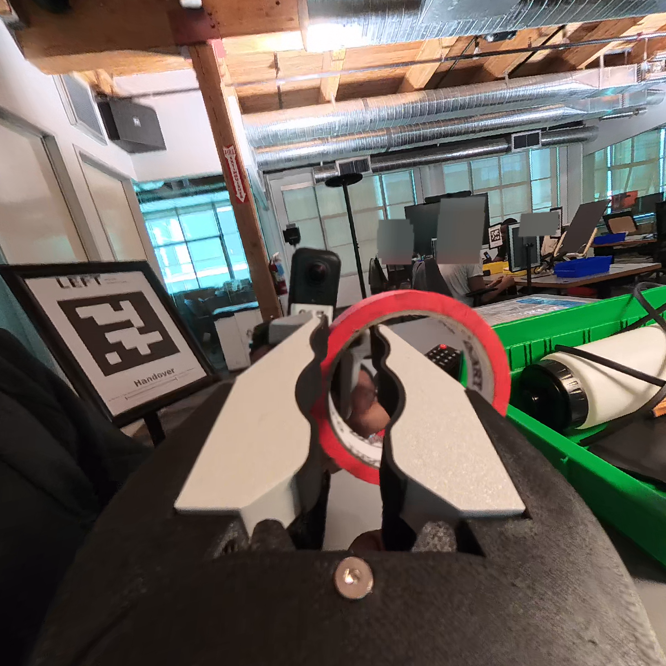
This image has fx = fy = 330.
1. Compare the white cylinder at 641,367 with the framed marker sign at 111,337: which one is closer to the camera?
The white cylinder
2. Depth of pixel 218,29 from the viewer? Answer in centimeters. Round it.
Approx. 274 centimeters
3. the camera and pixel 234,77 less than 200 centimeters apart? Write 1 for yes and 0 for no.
0
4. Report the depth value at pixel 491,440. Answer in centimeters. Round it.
Approx. 8 centimeters
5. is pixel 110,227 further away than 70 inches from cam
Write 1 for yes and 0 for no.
1
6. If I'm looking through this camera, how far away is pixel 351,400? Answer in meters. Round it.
Approx. 0.18 meters
